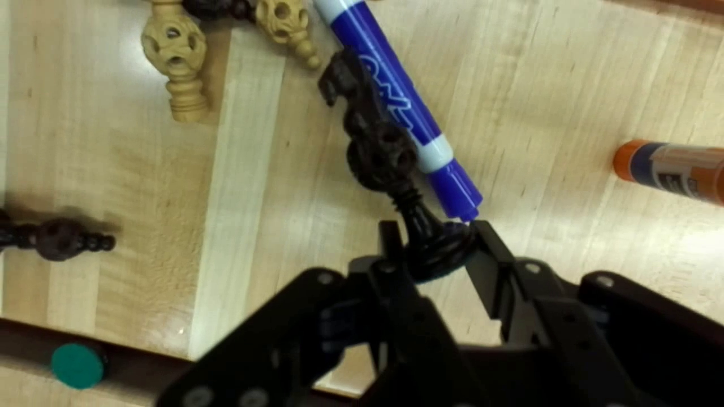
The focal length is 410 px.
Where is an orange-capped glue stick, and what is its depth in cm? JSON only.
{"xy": [679, 170], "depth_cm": 15.1}
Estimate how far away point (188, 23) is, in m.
0.17
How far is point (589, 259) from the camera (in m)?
0.20
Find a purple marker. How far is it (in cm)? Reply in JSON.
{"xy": [416, 110], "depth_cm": 17.2}
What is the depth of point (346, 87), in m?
0.15
